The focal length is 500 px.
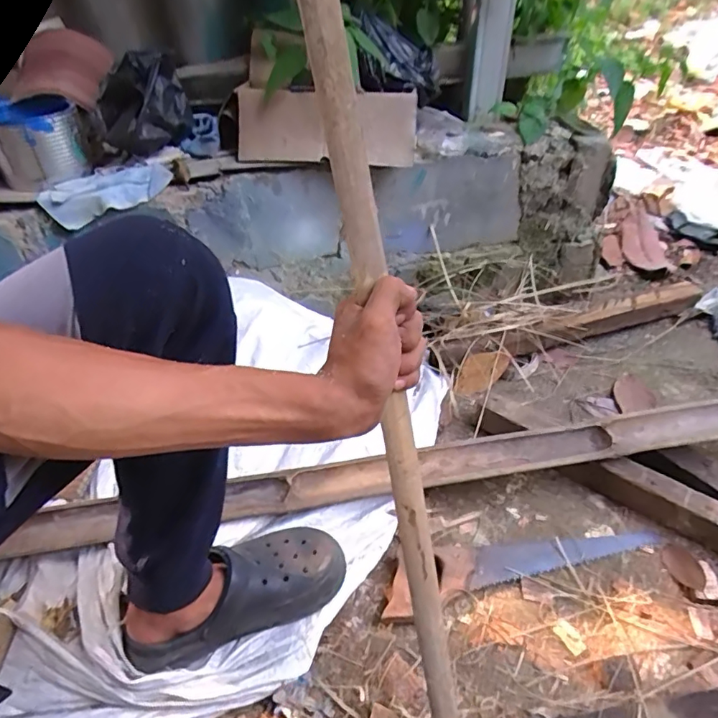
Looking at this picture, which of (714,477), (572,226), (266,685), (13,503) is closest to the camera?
(13,503)

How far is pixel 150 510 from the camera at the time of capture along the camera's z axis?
505 millimetres

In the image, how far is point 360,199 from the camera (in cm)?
34.8

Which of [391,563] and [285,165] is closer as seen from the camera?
[391,563]

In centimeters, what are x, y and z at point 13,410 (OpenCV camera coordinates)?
(-21.2, 3.1, 30.8)

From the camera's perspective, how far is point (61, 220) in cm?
85.4

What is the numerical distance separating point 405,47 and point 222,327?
0.805 meters

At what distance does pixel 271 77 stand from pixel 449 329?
2.012 ft

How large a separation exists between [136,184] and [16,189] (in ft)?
0.689

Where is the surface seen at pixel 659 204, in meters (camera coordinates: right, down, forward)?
(0.908, -0.468, 1.520)

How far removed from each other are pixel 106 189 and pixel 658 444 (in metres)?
0.994

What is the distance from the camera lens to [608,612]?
0.675 m

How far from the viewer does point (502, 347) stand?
103.2cm

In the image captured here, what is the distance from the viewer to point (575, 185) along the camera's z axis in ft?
3.811

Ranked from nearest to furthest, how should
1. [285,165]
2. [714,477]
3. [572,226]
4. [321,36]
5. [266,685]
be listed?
[321,36] < [266,685] < [714,477] < [285,165] < [572,226]

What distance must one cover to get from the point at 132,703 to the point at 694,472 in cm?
85.4

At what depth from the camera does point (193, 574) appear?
1.726 ft

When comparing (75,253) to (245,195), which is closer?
(75,253)

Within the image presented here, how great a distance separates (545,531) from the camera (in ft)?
2.521

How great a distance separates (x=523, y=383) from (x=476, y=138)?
523 millimetres

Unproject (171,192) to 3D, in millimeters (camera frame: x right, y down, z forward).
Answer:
(-344, -305, 924)

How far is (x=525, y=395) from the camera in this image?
1012 millimetres

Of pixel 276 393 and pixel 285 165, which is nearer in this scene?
pixel 276 393
